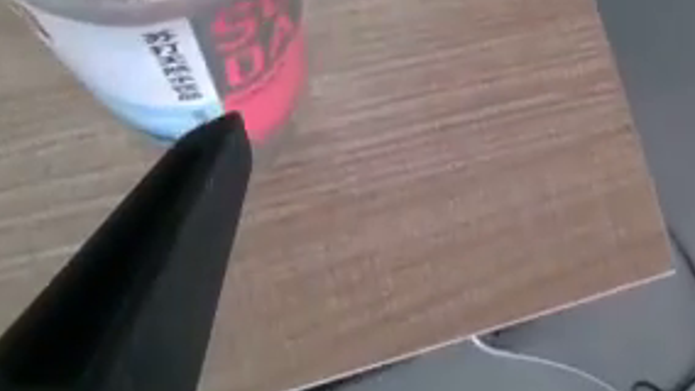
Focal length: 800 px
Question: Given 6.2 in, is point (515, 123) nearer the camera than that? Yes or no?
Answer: No.

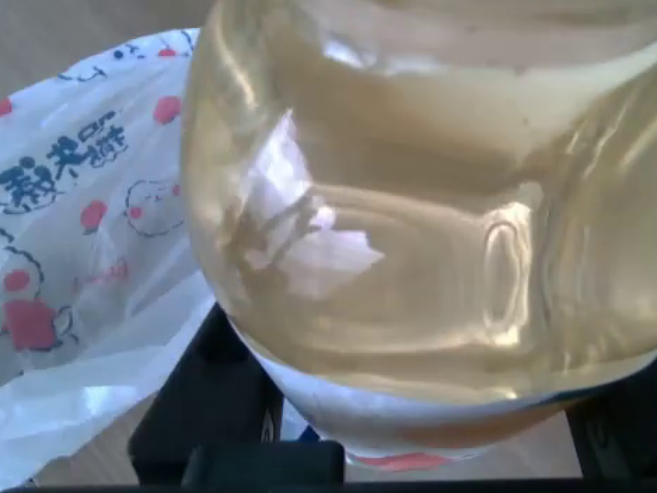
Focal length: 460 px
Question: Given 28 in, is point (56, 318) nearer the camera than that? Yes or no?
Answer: Yes.

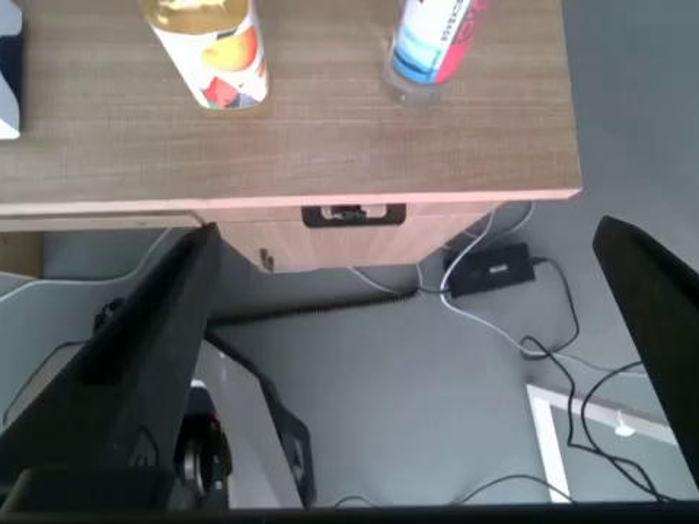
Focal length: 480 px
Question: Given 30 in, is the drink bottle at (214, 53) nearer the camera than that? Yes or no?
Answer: Yes.

